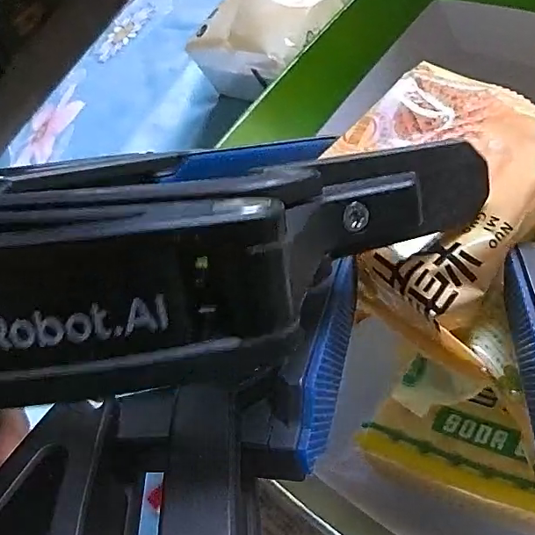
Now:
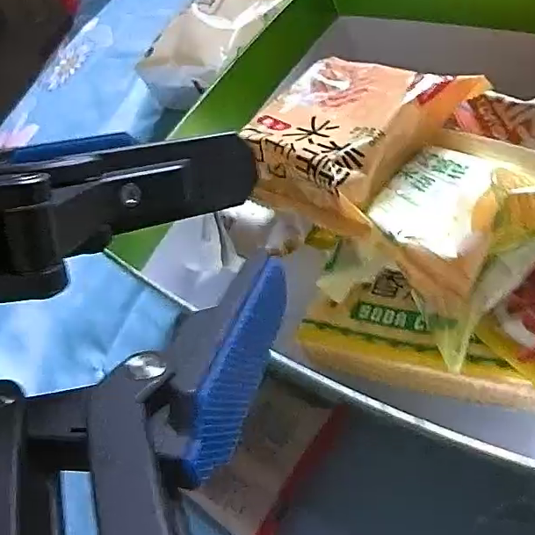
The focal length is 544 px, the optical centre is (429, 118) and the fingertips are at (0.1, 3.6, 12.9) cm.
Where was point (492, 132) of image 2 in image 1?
out of view
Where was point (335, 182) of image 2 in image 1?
[434, 307]
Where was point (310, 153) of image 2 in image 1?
[398, 258]
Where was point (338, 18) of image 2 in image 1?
[434, 1]
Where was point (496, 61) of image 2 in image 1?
out of view
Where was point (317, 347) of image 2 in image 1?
[385, 461]
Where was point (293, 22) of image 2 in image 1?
[379, 3]
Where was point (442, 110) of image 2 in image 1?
out of view
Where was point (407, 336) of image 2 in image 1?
[504, 463]
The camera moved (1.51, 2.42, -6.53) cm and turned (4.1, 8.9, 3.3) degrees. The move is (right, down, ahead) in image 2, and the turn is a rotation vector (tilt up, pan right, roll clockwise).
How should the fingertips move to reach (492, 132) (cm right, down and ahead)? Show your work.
In image 1: out of view, so can't triangulate
Depth by eye ≈ 21.5 cm
Right of the camera = (x - centre x) * depth / focal length = (492 - 429) * 21.5 / 544 = 2.5 cm
Down from the camera = (y - centre y) * depth / focal length = (132 - 118) * 21.5 / 544 = 0.6 cm
From the fingertips = (right, down, depth) - fingertips = (2.5, 0.6, 21.5) - (0.1, 3.6, 12.9) = (2.4, -3.0, 8.6) cm
Between the fingers? no
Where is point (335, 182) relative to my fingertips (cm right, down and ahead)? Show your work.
In image 1: (434, 307)
Lens distortion: small
Corrected for the turn = (434, 307) rotated by (-4.1, -8.9, -3.3) degrees = (360, 356)
Parallax in y = 356 - 182 = 174 px
Pixels from centre = 356 - 118 = 238 px
Depth = (focal length * move down - pixels from centre * move ahead) / parallax = (544 * 2.42 - 238 * (-6.53)) / 174 = (1316.48 - (-1554.14)) / 174 = 2870.62 / 174 = 16.5 cm
Right of the camera = (x - centre x) * depth / focal length = (335 - 429) * 16.5 / 544 = -2.9 cm
Down from the camera = (y - centre y) * depth / focal length = (182 - 118) * 16.5 / 544 = 1.9 cm
From the fingertips = (right, down, depth) - fingertips = (-2.9, 1.9, 16.5) - (0.1, 3.6, 12.9) = (-3.0, -1.7, 3.6) cm
Between the fingers? no
